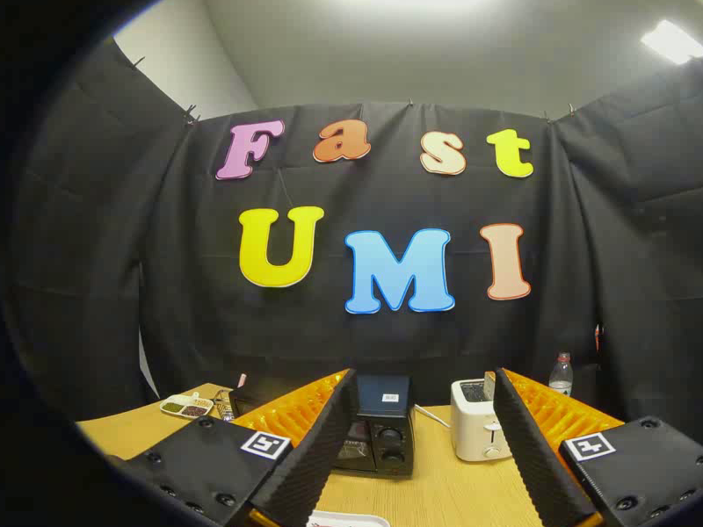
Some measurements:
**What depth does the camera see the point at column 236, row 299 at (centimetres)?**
101.7 centimetres

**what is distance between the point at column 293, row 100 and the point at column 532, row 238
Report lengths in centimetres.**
307.1 centimetres

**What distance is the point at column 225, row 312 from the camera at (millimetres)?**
1014 millimetres

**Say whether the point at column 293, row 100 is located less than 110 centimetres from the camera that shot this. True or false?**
false

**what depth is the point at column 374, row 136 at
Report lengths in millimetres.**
1110 millimetres

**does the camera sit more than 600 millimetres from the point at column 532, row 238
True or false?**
true

